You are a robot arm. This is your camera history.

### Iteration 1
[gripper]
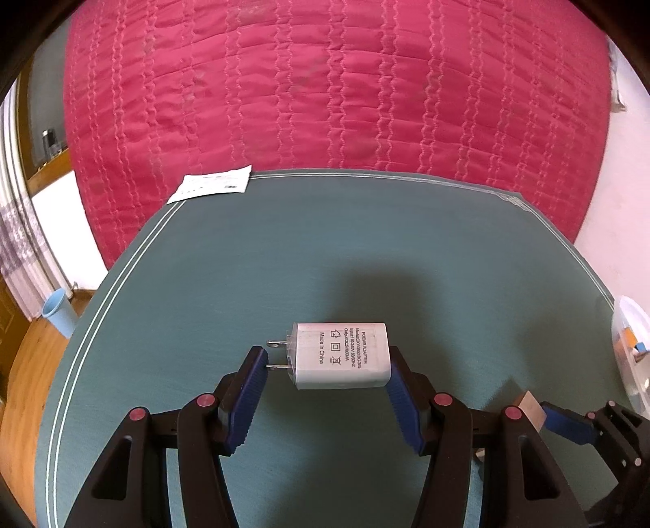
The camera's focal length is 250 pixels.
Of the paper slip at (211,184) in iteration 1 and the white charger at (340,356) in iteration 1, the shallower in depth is the white charger.
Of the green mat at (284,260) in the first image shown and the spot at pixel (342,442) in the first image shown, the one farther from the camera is the green mat at (284,260) in the first image shown.

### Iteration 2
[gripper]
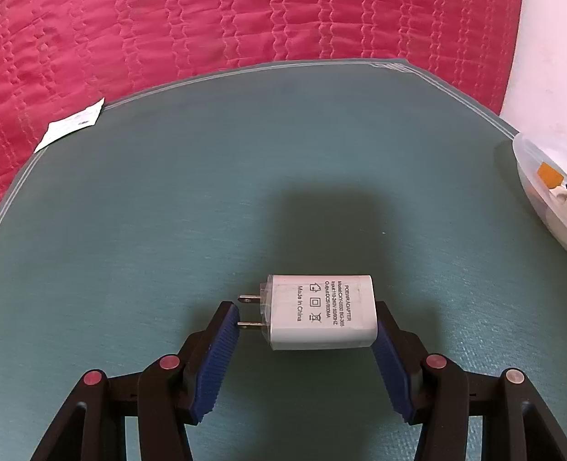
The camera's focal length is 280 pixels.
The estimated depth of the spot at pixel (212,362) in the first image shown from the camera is 16.5 cm.
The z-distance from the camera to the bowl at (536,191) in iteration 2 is 15.7 cm.
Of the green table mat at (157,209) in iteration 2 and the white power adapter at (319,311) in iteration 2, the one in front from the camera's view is the white power adapter.
